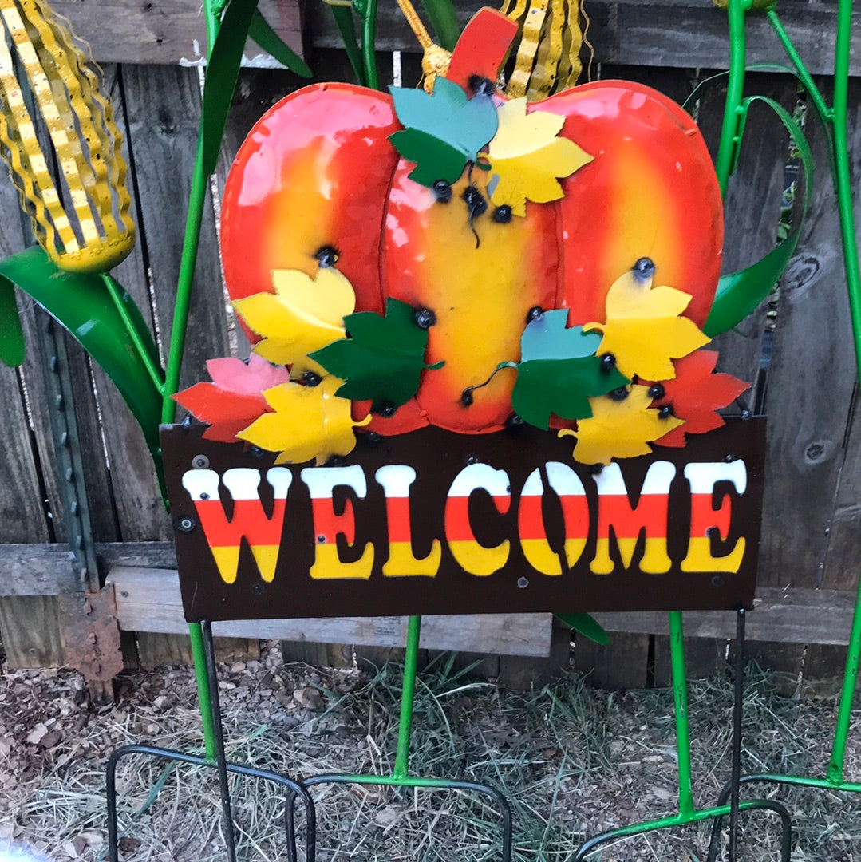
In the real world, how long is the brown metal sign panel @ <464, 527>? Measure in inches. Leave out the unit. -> 23.1
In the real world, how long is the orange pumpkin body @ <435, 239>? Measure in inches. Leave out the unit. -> 18.0
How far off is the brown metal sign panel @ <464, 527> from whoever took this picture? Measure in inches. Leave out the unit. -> 48.6
